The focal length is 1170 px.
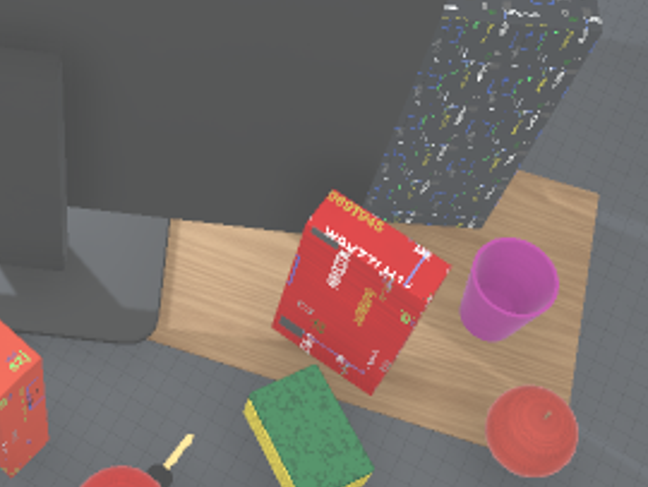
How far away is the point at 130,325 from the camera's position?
947 mm

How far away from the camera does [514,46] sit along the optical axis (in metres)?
0.82

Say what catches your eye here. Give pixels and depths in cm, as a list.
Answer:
- box [1,394]: 73.6 cm
- cup [510,286]: 101.3 cm
- sponge [308,440]: 89.8 cm

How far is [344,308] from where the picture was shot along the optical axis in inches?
34.57

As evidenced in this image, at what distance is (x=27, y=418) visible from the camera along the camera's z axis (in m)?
0.82

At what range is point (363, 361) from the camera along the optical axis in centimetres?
92.5

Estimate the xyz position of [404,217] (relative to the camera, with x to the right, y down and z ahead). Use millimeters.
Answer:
(70, -23, 1034)

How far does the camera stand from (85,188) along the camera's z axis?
0.89 m

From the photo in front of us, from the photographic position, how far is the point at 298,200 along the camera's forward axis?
89.1 cm

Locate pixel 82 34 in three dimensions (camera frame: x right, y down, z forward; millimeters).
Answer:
(-150, -130, 716)

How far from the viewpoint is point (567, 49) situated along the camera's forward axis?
2.690 ft
